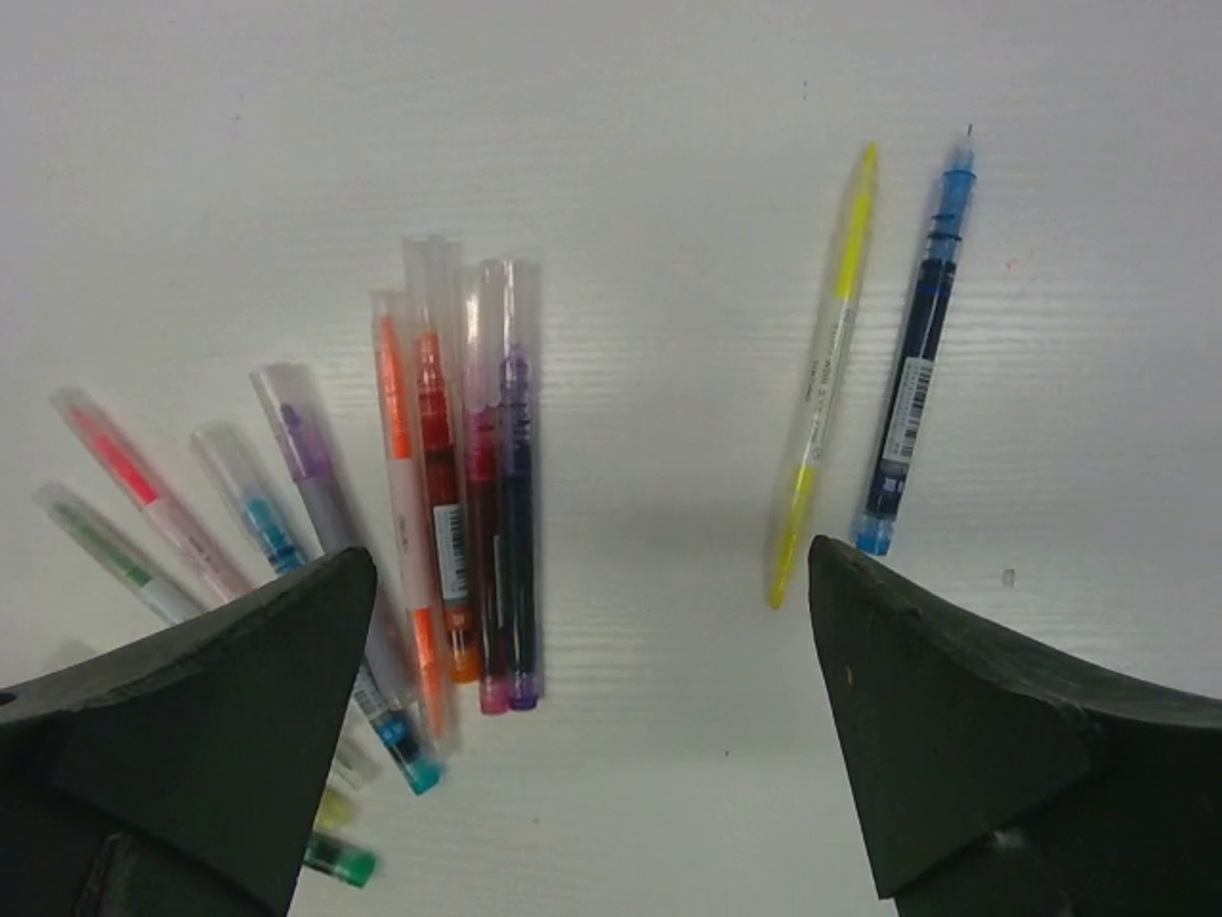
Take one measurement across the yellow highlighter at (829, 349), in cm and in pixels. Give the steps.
Physical size ≈ 13.8 cm
Opposite edges: (778, 605), (871, 145)
Apparent size = √((871 - 778)² + (605 - 145)²) = 469 px
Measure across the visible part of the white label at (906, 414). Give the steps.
Physical size ≈ 2.9 cm
Opposite edges: (895, 461), (920, 360)
Apparent size = √((920 - 895)² + (461 - 360)²) = 104 px
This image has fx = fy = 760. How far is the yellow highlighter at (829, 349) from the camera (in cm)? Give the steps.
Depth = focal length × physical size / apparent size = 760 × 13.8 / 469 = 22.4 cm
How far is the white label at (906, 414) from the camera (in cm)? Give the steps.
Depth = focal length × physical size / apparent size = 760 × 2.9 / 104 = 21.2 cm
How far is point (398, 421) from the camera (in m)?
0.240
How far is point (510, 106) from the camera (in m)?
0.232
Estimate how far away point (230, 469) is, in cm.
25.3
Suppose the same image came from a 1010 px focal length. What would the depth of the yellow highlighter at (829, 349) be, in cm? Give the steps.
Depth = focal length × physical size / apparent size = 1010 × 13.8 / 469 = 29.7 cm
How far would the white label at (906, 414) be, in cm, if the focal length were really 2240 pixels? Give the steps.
Depth = focal length × physical size / apparent size = 2240 × 2.9 / 104 = 62.5 cm
